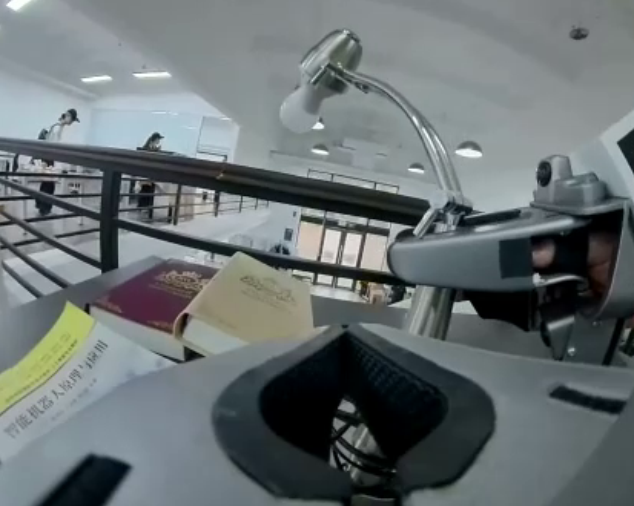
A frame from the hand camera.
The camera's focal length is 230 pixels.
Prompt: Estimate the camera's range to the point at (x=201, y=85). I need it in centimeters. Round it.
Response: The point at (x=201, y=85) sits about 269 cm away.

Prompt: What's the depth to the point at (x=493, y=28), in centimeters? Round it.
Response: Close to 159 cm.

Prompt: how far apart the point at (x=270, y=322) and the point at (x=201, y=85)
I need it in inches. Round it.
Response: It's about 151 in.

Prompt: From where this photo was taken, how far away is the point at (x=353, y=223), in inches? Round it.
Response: Close to 315 in.

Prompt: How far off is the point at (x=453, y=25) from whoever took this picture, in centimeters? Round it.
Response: Maybe 182 cm.

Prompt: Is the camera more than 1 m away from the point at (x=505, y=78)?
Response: yep

